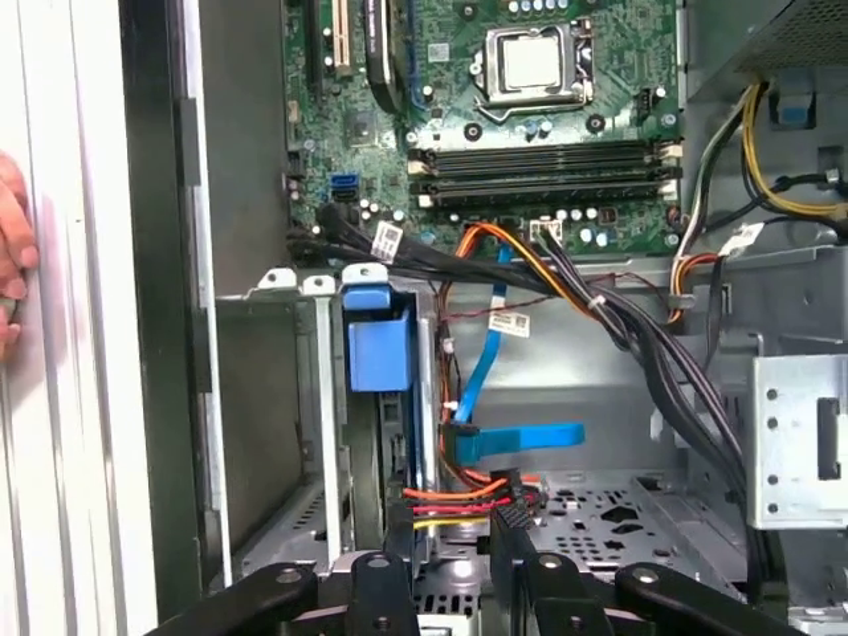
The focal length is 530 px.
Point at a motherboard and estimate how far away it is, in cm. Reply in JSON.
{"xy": [440, 115], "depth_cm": 33.2}
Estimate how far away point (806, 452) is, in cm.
18.1
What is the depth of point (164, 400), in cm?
19.1
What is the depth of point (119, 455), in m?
0.386
